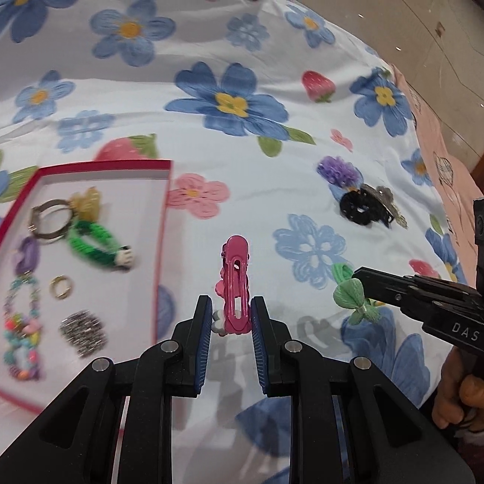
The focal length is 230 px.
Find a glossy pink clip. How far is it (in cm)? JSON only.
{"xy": [235, 251], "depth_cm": 13.3}
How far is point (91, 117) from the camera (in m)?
0.309
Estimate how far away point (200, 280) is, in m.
0.209
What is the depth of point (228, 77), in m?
0.434
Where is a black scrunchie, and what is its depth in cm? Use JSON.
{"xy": [359, 207], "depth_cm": 33.0}
